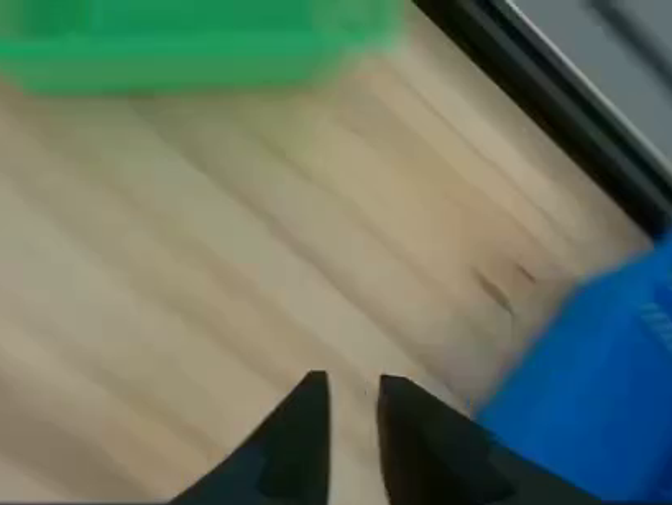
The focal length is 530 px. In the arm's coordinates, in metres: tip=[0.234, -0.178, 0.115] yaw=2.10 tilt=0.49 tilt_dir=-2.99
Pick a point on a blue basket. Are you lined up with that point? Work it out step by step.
Blue basket: pixel (666, 387)
Where the gripper would land: (278, 367)
Error right in the picture ~ 0.209 m
Error up in the picture ~ -0.012 m
Picture right, in the arm's axes = (cos(yaw), sin(yaw)) = (cos(2.10), sin(2.10)) = (-0.505, 0.863)
Picture up, in the arm's axes = (-sin(yaw), cos(yaw)) = (-0.863, -0.505)
Move = error right * picture right + error up * picture up = 0.209 * (-0.505, 0.863) + (-0.012) * (-0.863, -0.505) = (-0.095, 0.186) m
Goal = tip + move = (0.234, -0.178) + (-0.095, 0.186) = (0.139, 0.008) m
Distance to move = sqrt((-0.095)**2 + 0.186**2) = 0.209 m
Lined up (within 0.02 m)? 0.209 >= 0.02, so no
